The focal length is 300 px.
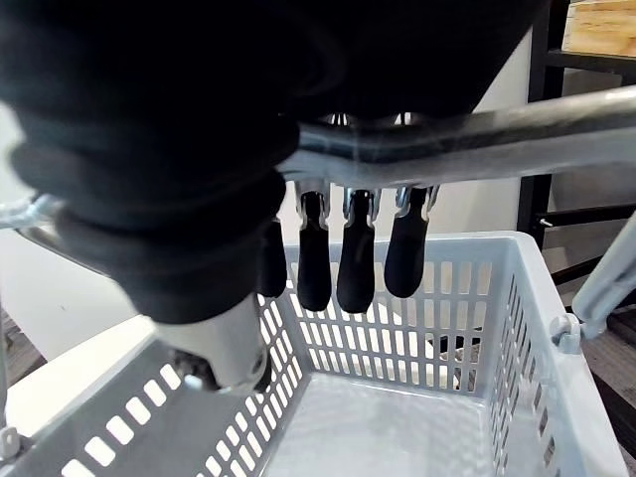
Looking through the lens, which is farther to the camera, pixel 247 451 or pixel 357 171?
pixel 247 451

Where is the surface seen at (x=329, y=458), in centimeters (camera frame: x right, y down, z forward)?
(1.9, 21.0, 30.2)

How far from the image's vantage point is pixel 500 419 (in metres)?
0.241

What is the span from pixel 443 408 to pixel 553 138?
325 mm

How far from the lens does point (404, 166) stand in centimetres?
6.7

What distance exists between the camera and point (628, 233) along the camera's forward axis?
103 millimetres

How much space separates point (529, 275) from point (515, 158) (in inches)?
6.37

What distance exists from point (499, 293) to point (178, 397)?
0.889ft

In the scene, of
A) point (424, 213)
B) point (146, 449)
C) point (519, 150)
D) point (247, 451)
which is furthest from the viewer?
point (247, 451)

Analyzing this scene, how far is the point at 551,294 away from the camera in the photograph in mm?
169

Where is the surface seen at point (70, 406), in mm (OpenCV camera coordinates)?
(-141, 92, 175)

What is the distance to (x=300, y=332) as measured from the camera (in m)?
0.362

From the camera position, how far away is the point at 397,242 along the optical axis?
4.80 inches

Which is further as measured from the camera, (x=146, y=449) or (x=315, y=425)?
(x=315, y=425)

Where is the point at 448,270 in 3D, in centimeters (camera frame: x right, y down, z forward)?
(12.4, 1.8, 26.9)

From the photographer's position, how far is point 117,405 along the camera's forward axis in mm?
193

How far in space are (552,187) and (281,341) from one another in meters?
0.764

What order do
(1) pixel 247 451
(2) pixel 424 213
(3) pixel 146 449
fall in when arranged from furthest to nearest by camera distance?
(1) pixel 247 451
(3) pixel 146 449
(2) pixel 424 213

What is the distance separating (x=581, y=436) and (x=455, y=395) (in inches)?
9.26

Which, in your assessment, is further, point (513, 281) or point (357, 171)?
point (513, 281)

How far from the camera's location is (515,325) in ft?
0.679

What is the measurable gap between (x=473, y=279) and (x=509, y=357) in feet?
0.221

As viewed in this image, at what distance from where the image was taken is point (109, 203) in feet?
0.168
